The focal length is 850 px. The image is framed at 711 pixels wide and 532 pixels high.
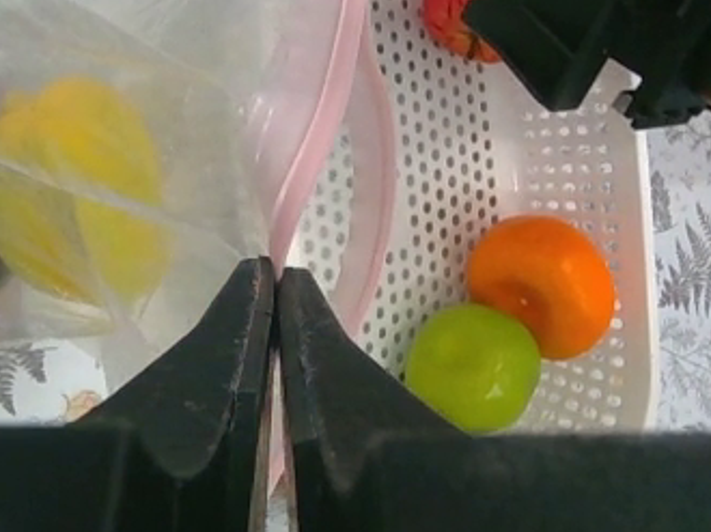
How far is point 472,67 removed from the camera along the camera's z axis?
515 mm

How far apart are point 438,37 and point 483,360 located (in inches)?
7.10

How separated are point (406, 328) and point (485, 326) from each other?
0.173 feet

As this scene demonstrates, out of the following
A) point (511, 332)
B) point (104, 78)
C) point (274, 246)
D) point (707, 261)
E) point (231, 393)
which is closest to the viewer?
point (231, 393)

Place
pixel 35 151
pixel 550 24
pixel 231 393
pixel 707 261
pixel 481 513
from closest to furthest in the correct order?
1. pixel 481 513
2. pixel 231 393
3. pixel 35 151
4. pixel 550 24
5. pixel 707 261

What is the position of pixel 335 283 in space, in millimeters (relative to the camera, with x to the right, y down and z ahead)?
(-12, 9, 466)

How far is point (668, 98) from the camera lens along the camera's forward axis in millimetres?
349

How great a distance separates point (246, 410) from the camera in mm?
85

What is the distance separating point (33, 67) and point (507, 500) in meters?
0.34

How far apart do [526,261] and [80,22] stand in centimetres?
27.0

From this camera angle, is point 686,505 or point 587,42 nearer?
point 686,505

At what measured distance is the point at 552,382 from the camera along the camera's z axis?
0.55 m

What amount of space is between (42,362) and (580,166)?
12.71 inches

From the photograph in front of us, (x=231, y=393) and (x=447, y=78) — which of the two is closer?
(x=231, y=393)

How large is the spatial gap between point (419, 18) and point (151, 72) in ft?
0.67

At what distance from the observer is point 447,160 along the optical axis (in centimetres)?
51.6

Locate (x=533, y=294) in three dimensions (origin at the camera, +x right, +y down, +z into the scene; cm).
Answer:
(9.8, 1.4, 48.3)

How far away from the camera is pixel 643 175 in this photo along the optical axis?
0.49 metres

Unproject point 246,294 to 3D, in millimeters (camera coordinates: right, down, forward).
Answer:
(-16, 4, 124)

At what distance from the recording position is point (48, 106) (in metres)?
0.30

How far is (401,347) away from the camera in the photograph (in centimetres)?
50.6

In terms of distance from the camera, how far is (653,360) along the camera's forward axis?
1.680 feet

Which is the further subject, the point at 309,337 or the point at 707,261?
the point at 707,261
